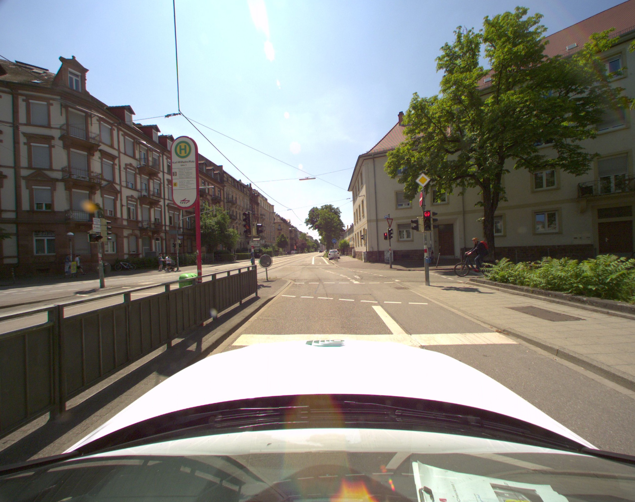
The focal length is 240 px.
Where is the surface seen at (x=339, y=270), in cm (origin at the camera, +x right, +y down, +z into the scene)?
(133, 152, 1776)

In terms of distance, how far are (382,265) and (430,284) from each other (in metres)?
10.3

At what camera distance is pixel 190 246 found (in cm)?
3840

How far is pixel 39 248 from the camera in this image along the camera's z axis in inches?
810

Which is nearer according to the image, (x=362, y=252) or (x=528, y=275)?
(x=528, y=275)

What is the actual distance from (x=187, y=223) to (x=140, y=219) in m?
9.72

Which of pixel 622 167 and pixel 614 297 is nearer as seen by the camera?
pixel 614 297

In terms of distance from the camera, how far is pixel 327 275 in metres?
14.0

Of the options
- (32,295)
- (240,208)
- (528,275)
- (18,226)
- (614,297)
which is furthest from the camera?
(240,208)

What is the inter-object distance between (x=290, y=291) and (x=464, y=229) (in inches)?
670

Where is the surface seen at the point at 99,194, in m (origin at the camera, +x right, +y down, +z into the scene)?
(-21.63, -5.30, 23.08)

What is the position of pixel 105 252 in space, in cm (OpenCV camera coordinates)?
(-2194, 24, 2405)

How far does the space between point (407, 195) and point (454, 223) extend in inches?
291

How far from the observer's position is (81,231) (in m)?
21.8

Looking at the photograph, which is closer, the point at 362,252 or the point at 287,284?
the point at 287,284

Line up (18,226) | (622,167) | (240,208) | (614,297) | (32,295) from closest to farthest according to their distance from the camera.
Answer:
(614,297), (32,295), (622,167), (18,226), (240,208)

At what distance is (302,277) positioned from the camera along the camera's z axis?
13.5 meters

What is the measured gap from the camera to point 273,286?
10097 millimetres

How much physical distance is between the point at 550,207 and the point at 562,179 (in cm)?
188

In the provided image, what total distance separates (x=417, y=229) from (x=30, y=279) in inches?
1081

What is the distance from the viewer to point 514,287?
7342mm

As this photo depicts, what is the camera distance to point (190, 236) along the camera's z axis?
3855 centimetres

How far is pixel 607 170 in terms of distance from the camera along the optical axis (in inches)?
590
